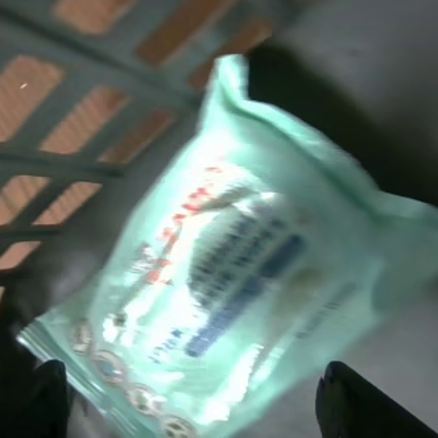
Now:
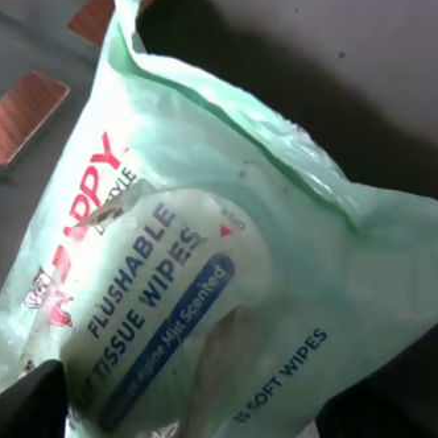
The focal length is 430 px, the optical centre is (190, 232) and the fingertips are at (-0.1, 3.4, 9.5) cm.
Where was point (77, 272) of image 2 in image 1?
[181, 245]
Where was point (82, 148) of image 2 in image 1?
[197, 162]
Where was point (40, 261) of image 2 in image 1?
[145, 238]
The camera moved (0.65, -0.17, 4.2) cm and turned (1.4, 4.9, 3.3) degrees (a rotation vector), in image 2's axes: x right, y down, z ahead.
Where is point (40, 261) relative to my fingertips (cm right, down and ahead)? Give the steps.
Match in image 1: (145, 238)
Lens distortion: small
Corrected for the turn = (145, 238) rotated by (-1.4, -4.9, -3.3) degrees = (108, 252)
Parallax in x = 108 - 40 = 68 px
Pixels from centre = 108 - 190 = -82 px
Depth = (focal length * move right - pixels from centre * move ahead) / parallax = (430 * 0.65 - (-82) * 4.2) / 68 = (279.5 - (-344.4)) / 68 = 623.9 / 68 = 9.2 cm
Right of the camera = (x - centre x) * depth / focal length = (40 - 190) * 9.2 / 430 = -3.2 cm
Down from the camera = (y - centre y) * depth / focal length = (261 - 232) * 9.2 / 430 = 0.6 cm
From the fingertips = (right, down, depth) - fingertips = (-3.2, 0.6, 9.2) - (-0.1, 3.4, 9.5) = (-3.1, -2.8, -0.3) cm
Between the fingers? no
